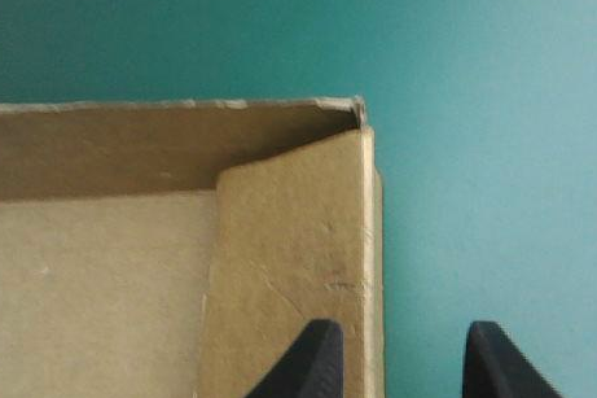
To center on the box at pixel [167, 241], the arm must translate left.
The axial distance from the jaws to the box is 22 centimetres.
